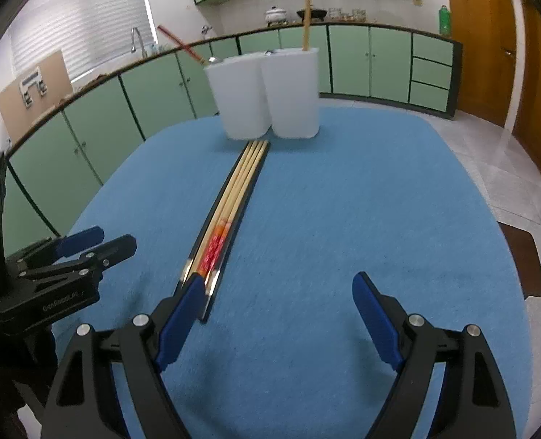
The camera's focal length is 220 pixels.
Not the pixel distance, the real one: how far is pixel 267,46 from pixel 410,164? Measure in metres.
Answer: about 2.15 m
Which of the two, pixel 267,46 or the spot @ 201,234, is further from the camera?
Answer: pixel 267,46
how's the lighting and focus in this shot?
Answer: Bright, mostly sharp
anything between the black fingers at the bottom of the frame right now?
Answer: Nothing, fingers are open
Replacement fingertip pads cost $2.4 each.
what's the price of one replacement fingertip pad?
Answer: One replacement fingertip pad costs $2.4.
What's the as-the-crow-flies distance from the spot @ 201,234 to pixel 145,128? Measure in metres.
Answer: about 1.46 m
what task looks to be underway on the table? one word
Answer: Arranging
